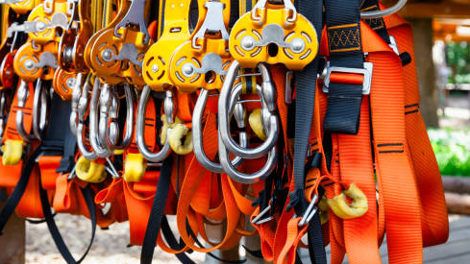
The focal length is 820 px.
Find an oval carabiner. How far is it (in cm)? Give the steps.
Location: (229, 110)
Opposite edges: (236, 60), (250, 158)
Size in pixels = sqrt((250 - 236)^2 + (158 - 60)^2) = 99 px
Actual size: about 10.7 cm
Depth = focal length * actual size / size in pixels = 820 * 10.7 / 99 = 88.6 cm
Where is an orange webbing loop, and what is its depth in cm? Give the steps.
Location: (421, 143)
Opposite edges: (394, 14), (438, 243)
Size in pixels = sqrt((438 - 394)^2 + (243 - 14)^2) = 233 px
Actual size: about 27.7 cm
Depth = focal length * actual size / size in pixels = 820 * 27.7 / 233 = 97.5 cm
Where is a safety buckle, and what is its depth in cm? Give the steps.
Location: (353, 71)
Opposite edges: (321, 74), (372, 75)
Size in pixels = sqrt((372 - 321)^2 + (75 - 74)^2) = 51 px
Actual size: about 5.6 cm
Depth = focal length * actual size / size in pixels = 820 * 5.6 / 51 = 90.0 cm
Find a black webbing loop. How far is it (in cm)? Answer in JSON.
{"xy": [59, 237], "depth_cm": 129.4}
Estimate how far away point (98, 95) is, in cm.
109.4
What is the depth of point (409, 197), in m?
0.904
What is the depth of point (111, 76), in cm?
103.0
